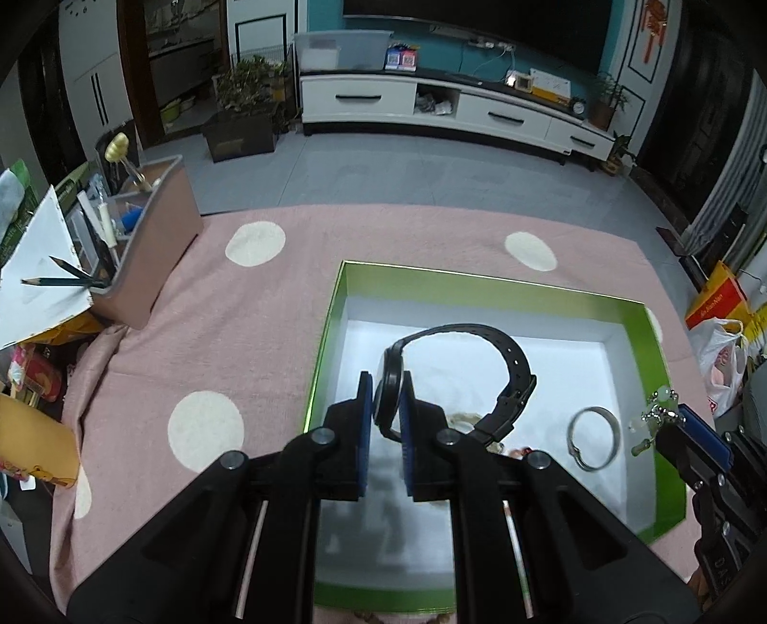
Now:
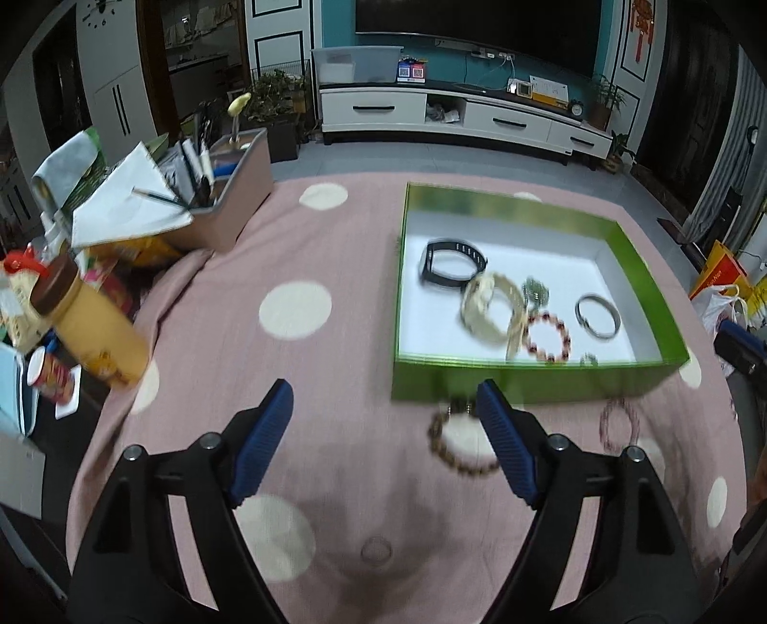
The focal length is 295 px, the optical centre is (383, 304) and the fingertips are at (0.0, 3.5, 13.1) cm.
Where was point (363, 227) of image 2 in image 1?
[294, 301]
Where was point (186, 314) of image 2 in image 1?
[105, 411]
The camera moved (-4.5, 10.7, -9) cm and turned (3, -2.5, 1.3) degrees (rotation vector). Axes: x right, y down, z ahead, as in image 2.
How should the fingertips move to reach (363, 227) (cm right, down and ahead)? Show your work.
In image 1: (294, 301)
Lens distortion: small
Without the rotation = (294, 301) rotated by (-3, 2.5, -1.3) degrees = (308, 318)
Shift in y = 318 - 227 = 91 px
Pixels from centre = 318 - 304 = 14 px
Depth = (focal length * move down - pixels from centre * move ahead) / shift = (295 * 10.7 - 14 * (-9)) / 91 = (3156.5 - (-126)) / 91 = 3282.5 / 91 = 36.1 cm
Right of the camera: about -2.5 cm
Down from the camera: about -9.7 cm
Offset = (right, down, depth) - fingertips = (-2.5, -9.7, 36.1) - (0.0, 3.5, 13.1) = (-2.5, -13.2, 23.0) cm
Between the fingers? no
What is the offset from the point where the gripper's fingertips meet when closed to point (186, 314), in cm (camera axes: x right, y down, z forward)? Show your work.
In image 1: (105, 411)
Lens distortion: too large to triangulate
Depth: about 26.5 cm
Right of the camera: about -21.2 cm
Down from the camera: about 1.1 cm
Offset = (right, down, depth) - fingertips = (-21.2, 1.1, 26.5) - (0.0, 3.5, 13.1) = (-21.2, -2.4, 13.4) cm
Between the fingers? no
